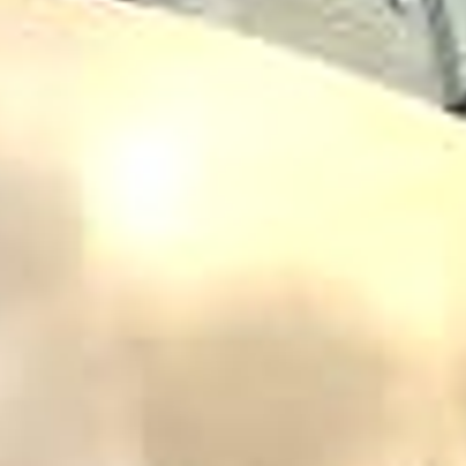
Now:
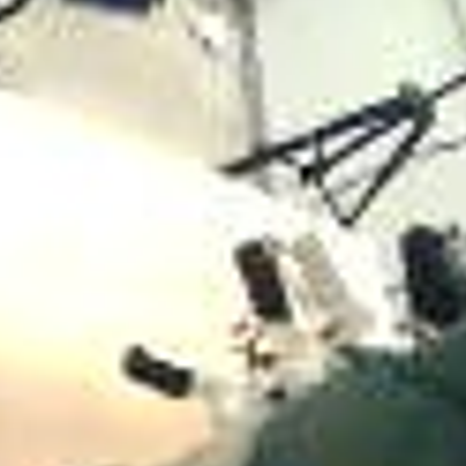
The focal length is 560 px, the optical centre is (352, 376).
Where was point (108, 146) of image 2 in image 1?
[350, 87]
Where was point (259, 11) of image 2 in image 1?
out of view
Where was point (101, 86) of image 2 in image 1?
[297, 47]
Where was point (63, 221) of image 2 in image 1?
[319, 157]
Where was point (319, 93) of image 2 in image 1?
out of view
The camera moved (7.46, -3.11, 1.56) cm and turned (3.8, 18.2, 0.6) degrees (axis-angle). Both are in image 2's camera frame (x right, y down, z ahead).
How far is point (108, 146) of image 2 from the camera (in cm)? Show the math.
Match in image 1: (350, 87)
Lens distortion: too large to triangulate
Depth by eye ≈ 55.6 cm
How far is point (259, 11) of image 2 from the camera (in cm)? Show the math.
Match in image 1: out of view, so can't triangulate
Depth by eye ≈ 195.2 cm
